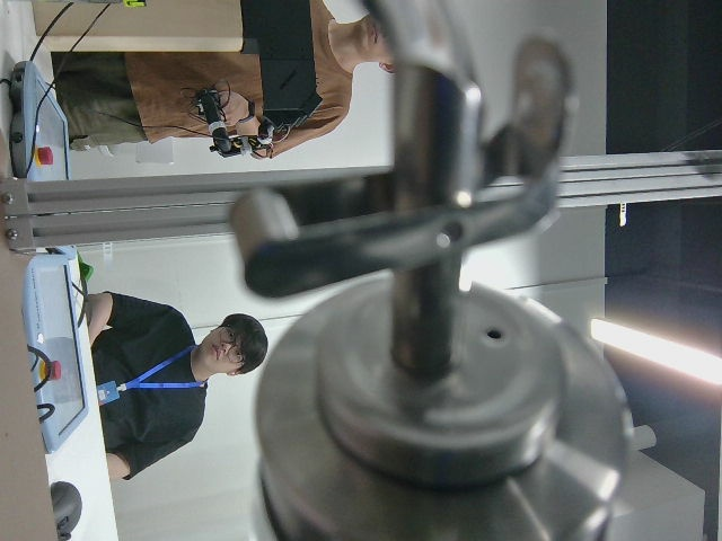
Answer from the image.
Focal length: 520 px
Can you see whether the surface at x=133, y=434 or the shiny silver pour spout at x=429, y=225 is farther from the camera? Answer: the surface at x=133, y=434
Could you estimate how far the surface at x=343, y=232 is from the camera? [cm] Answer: 11.7 cm
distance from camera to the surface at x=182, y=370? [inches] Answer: 69.6 in
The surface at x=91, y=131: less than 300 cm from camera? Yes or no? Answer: yes
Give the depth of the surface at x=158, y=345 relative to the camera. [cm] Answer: 171.6 cm
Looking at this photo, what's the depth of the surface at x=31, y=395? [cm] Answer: 51.0 cm
